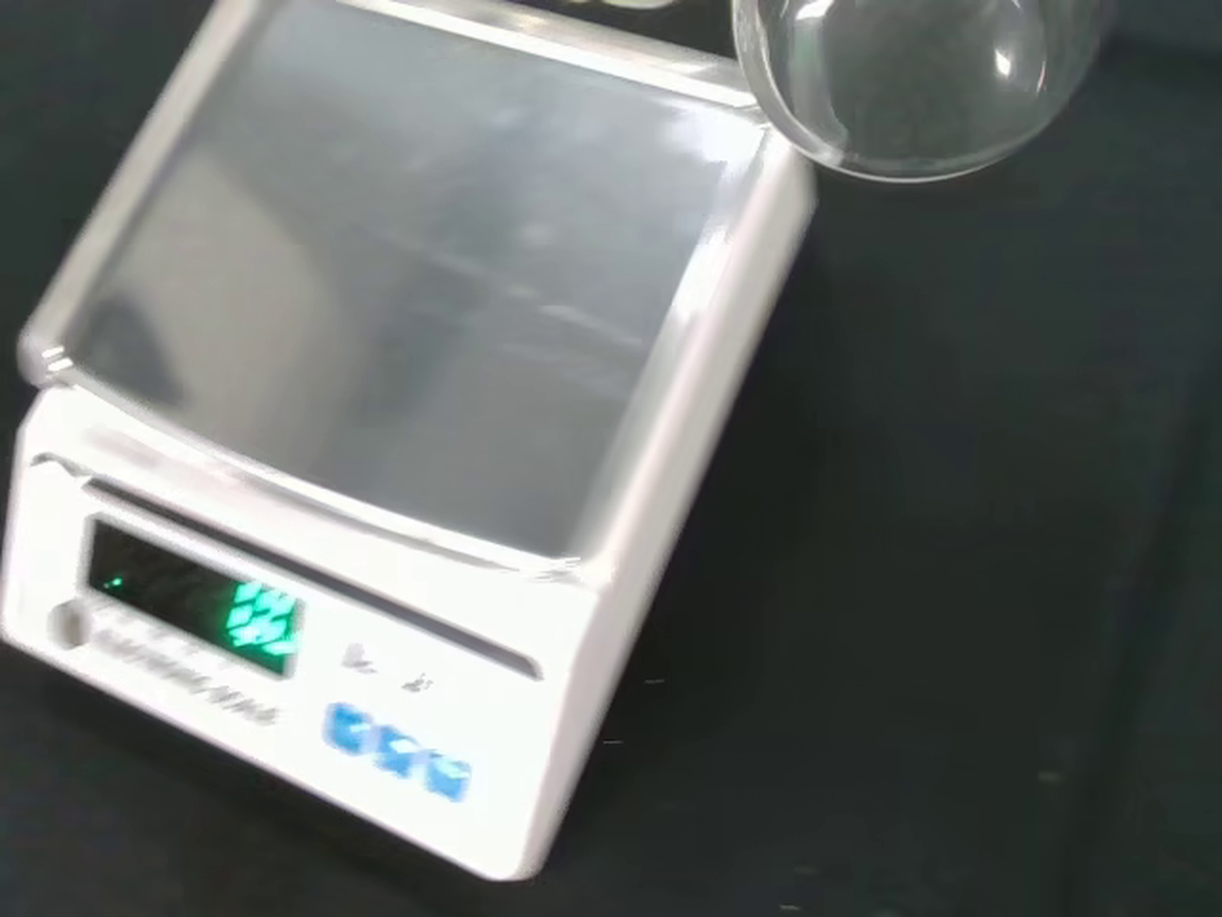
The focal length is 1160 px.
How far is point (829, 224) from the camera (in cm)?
39.8
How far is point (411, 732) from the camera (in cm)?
32.8
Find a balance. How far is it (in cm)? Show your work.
Position in the image: (388, 342)
Edges: (73, 248), (689, 502)
Size in pixels = sqrt((689 - 73)**2 + (502 - 248)**2) = 666 px
Actual size ~ 19.9 cm
Distance = focal length * actual size / size in pixels = 1160 * 19.9 / 666 = 34.7 cm
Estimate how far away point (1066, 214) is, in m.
0.384
